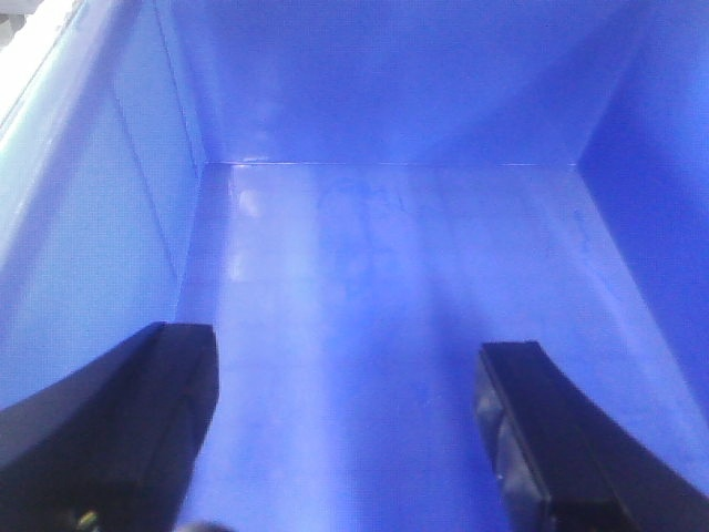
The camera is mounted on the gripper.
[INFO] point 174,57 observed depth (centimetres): 35
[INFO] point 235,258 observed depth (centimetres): 37
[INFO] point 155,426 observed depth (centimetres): 8
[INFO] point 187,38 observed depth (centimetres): 35
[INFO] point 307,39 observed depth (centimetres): 36
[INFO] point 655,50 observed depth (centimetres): 36
